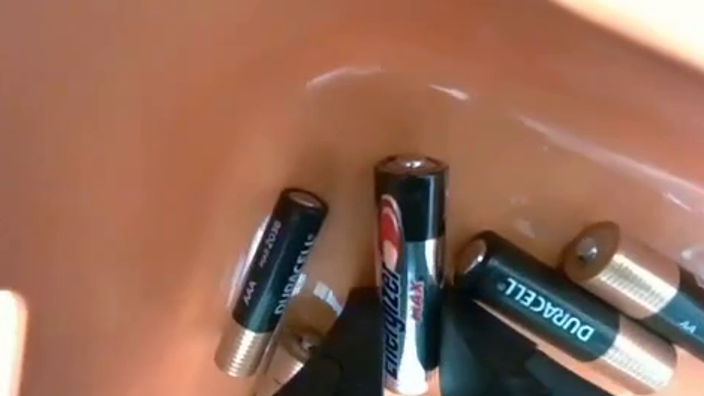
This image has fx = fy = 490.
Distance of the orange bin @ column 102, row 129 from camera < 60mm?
No
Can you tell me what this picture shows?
A dark gripper reaches into an orange container holding several loose Duracell and Energizer batteries.
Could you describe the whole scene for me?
The view looks into a smooth, shiny orange container with several batteries scattered in it. An Energizer Max battery is at the dark gripper near the bottom of the frame, with black and copper Duracell batteries lying on both sides. Bright reflections streak across the container's glossy surface.
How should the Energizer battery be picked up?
Grip it gently around its sides.
